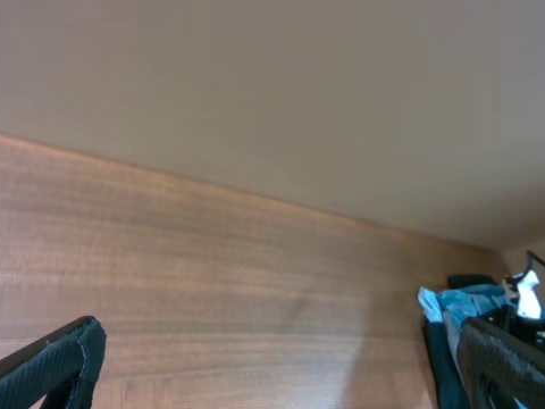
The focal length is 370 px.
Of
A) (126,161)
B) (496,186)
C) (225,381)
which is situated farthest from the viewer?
(496,186)

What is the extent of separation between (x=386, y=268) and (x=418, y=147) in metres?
0.243

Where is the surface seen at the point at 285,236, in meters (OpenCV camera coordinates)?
(0.021, 0.052, 0.591)

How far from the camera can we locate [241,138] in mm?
493

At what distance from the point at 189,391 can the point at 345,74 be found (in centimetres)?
38.8

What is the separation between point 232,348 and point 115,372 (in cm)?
13.1

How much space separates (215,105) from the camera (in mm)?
441

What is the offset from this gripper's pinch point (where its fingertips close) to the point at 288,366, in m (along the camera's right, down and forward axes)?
(0.019, 0.171, 0.369)

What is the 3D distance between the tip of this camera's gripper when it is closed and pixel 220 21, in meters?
0.337

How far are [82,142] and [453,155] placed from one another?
53.2cm

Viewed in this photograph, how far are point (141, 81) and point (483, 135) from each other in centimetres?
47.1

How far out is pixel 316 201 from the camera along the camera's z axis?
0.647 meters

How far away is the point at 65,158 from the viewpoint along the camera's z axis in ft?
1.548

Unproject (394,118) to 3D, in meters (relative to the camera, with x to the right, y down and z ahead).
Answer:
(0.162, -0.114, 0.486)

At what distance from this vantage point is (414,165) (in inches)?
22.86

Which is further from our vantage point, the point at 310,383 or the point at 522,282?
the point at 522,282

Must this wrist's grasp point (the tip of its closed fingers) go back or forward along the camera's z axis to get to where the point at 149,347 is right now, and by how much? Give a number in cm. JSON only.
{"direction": "forward", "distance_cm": 30.0}

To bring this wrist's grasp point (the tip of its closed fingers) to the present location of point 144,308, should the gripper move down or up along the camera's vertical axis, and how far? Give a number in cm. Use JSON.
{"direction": "down", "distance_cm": 8.3}

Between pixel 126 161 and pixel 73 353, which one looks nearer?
pixel 73 353

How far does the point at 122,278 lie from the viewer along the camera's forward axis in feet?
1.384

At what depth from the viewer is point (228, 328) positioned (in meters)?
0.453

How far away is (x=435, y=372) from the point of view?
22.72 inches

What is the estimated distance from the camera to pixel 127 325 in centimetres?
39.7

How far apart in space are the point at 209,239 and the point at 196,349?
150mm

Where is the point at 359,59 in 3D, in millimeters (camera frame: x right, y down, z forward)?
(96, -160, 403)

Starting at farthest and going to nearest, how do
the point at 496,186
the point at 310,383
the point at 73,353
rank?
the point at 496,186, the point at 310,383, the point at 73,353

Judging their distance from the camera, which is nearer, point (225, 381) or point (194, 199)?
point (225, 381)
